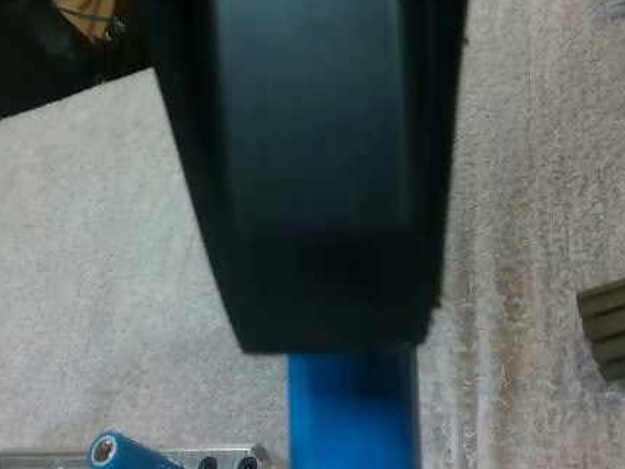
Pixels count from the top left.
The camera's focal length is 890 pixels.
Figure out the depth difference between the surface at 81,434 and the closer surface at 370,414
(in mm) 434 millimetres
